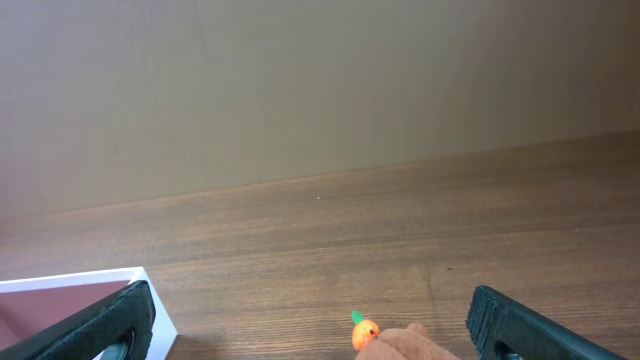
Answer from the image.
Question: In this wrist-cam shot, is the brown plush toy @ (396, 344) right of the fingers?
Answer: Yep

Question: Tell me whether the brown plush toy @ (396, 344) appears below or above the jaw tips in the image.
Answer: Below

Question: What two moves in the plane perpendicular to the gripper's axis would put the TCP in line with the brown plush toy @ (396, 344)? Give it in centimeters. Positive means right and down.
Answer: [4.9, 10.6]

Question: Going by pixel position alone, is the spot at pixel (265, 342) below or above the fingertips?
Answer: Below

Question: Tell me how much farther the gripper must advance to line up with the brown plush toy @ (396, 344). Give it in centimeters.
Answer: 6.8

